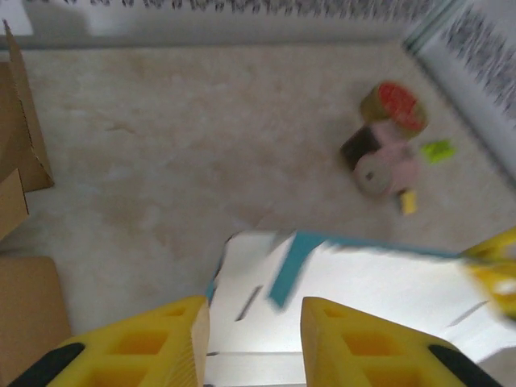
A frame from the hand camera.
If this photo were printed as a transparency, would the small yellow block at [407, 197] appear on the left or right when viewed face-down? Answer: Left.
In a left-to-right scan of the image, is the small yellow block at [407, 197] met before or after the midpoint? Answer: After.
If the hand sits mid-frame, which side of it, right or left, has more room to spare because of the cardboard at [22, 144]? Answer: Right.
